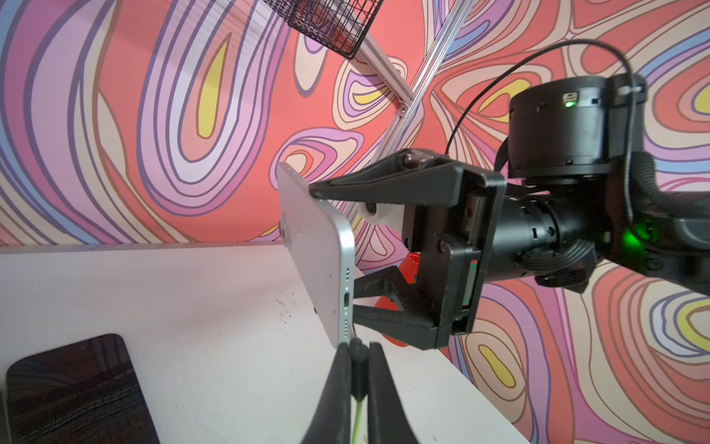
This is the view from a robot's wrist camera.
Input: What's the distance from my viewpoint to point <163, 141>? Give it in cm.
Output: 36.9 cm
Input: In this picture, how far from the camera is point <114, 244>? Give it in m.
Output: 0.382 m
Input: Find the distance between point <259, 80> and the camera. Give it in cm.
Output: 42.2 cm
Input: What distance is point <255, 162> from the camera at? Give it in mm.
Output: 494 mm
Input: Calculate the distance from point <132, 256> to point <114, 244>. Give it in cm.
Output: 5.3 cm
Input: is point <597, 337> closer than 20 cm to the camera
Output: no
